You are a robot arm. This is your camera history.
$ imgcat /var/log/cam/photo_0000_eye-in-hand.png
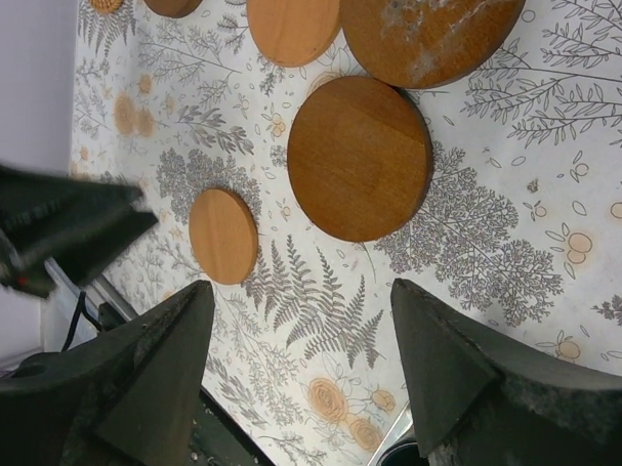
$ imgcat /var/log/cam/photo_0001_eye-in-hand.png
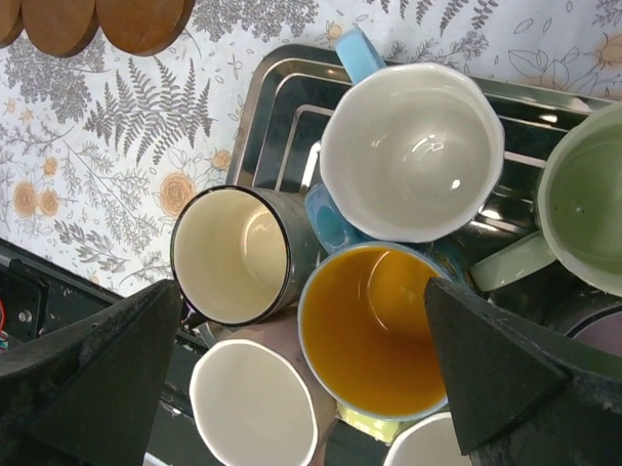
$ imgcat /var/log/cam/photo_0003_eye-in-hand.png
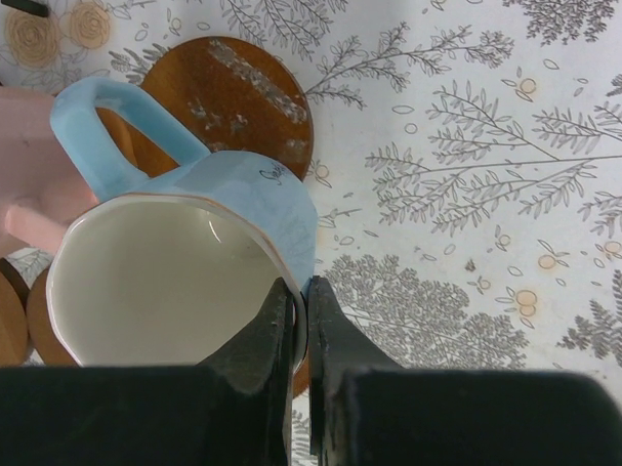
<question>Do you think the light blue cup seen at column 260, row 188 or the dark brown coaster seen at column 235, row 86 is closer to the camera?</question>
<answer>light blue cup</answer>
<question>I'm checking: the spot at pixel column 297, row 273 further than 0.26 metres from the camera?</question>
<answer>No.</answer>
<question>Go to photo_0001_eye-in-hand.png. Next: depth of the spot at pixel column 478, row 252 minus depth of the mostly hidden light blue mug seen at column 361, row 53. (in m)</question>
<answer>0.078</answer>
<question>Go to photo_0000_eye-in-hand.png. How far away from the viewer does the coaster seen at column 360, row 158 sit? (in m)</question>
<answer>0.289</answer>
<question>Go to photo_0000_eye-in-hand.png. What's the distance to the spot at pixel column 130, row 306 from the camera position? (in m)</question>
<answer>0.561</answer>
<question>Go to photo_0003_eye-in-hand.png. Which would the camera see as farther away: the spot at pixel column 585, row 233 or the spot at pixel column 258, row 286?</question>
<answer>spot at pixel column 585, row 233</answer>
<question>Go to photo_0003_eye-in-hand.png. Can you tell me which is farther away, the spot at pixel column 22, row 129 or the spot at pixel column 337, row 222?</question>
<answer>spot at pixel column 337, row 222</answer>
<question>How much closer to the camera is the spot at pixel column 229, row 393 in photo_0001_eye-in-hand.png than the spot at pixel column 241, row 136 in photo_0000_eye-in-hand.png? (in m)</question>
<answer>0.113</answer>
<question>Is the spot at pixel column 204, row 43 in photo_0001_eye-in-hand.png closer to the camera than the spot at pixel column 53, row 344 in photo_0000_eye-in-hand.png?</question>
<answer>Yes.</answer>
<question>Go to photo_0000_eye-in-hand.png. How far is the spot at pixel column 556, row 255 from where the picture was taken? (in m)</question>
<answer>0.237</answer>
